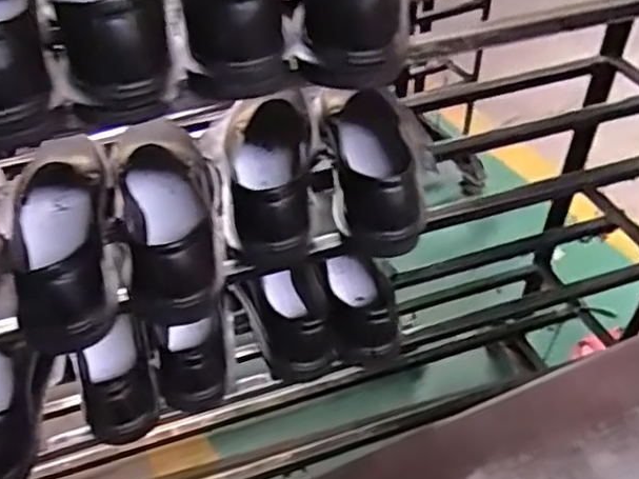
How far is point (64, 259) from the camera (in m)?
0.64
